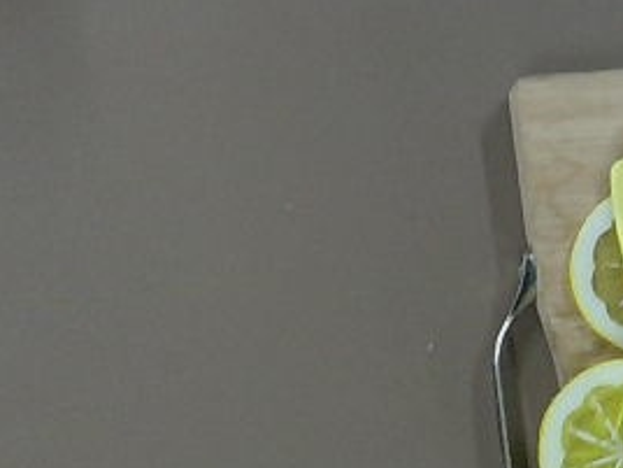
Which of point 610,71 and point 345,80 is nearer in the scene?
point 610,71

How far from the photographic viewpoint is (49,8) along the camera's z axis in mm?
360

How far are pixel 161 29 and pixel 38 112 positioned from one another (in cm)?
4.8

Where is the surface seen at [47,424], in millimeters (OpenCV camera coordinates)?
(-81, 59, 344)

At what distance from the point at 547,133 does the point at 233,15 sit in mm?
111

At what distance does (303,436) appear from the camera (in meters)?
0.34

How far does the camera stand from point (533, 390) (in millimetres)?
338

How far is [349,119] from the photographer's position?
35.3 cm

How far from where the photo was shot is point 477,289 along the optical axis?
1.133ft

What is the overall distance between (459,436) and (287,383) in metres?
0.06

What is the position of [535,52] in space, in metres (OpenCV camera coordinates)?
(0.075, -0.060, 0.354)

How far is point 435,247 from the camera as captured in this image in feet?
1.14

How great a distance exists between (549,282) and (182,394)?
0.12 metres

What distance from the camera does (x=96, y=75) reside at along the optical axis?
0.36m

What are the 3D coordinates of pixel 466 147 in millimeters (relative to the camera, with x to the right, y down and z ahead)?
(51, -28, 351)

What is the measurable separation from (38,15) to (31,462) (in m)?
0.14

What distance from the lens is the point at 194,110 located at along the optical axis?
0.35 m

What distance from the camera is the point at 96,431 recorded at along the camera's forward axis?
13.50 inches

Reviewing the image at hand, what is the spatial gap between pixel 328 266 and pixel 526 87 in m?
0.08
